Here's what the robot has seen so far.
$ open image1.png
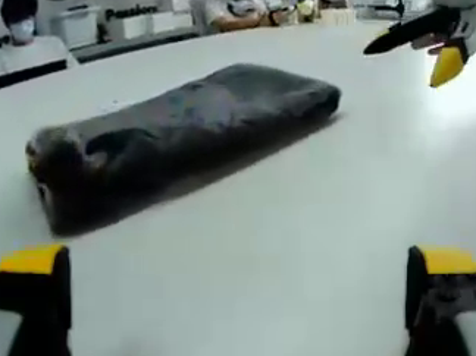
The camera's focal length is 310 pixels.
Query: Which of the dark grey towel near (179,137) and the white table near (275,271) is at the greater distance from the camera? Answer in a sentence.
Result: The dark grey towel is further away.
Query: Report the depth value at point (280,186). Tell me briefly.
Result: Around 26.8 cm.
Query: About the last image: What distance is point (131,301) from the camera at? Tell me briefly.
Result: About 17.3 cm from the camera.
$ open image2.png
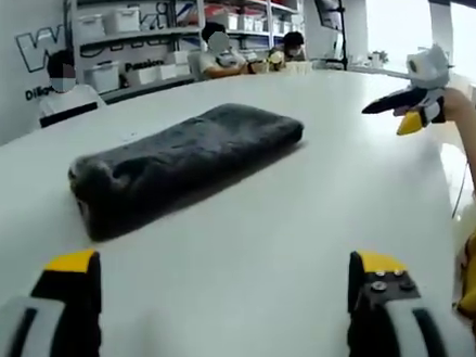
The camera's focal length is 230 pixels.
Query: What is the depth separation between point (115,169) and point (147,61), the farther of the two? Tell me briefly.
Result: Around 211.8 cm deeper.
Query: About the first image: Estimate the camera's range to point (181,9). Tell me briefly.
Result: Close to 243.1 cm.
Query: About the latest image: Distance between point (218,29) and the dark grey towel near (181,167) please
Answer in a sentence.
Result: It's about 201.1 cm.
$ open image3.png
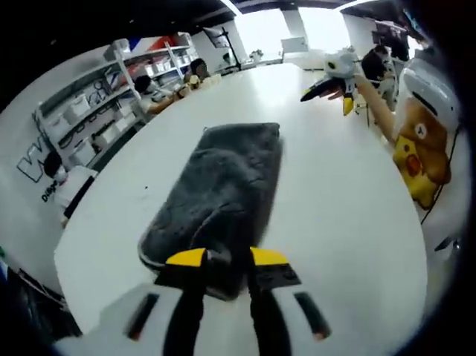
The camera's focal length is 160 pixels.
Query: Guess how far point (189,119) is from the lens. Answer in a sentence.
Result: Point (189,119) sits about 69.1 cm away.
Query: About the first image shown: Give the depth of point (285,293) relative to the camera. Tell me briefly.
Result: Roughly 17.3 cm from the viewpoint.
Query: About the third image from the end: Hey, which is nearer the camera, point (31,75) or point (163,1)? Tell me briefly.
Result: point (31,75)
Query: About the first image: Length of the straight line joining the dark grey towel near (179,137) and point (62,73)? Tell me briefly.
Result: Close to 85.5 cm.
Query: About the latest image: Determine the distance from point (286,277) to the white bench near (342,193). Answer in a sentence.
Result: It comes to 20.1 cm.
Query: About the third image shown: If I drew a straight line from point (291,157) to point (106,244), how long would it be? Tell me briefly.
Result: Somewhere around 49.2 cm.
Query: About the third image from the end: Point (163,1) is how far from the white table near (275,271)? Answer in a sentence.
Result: I'd say 287.6 cm.
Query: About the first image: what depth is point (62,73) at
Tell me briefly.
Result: Around 87.2 cm.
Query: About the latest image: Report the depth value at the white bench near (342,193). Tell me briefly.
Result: Somewhere near 20.9 cm.
